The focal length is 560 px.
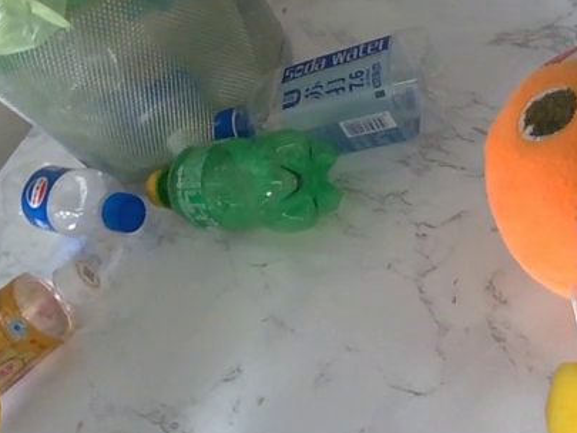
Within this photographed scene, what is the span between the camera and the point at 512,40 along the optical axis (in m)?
0.364

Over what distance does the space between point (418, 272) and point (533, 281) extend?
0.188ft

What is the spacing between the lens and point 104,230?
0.438 m

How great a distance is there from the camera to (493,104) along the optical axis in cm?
34.2

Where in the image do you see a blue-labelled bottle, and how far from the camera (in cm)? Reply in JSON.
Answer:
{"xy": [348, 98], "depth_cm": 33.1}

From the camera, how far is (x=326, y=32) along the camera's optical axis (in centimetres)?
47.6

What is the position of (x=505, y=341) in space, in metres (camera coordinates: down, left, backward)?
(0.056, -0.099, -0.263)

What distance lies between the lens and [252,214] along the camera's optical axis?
336 mm

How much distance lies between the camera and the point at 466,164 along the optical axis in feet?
1.074

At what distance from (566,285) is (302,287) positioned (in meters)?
0.160

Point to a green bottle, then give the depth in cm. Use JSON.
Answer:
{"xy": [241, 184], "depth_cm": 33.3}

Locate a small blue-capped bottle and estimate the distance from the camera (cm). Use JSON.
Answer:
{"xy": [70, 201], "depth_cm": 43.5}

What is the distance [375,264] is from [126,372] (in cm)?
17.8

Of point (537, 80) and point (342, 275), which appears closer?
point (537, 80)

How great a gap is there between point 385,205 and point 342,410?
12.1 cm

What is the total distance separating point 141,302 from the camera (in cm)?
39.9

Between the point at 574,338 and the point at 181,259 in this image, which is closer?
the point at 574,338

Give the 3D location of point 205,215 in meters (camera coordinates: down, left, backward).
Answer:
(-0.001, 0.053, -0.360)

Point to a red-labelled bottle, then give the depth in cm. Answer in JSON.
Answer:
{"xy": [6, 326], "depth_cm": 37.6}

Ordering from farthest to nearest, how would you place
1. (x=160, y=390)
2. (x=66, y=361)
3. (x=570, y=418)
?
(x=66, y=361)
(x=160, y=390)
(x=570, y=418)

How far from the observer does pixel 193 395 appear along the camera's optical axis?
13.09 inches
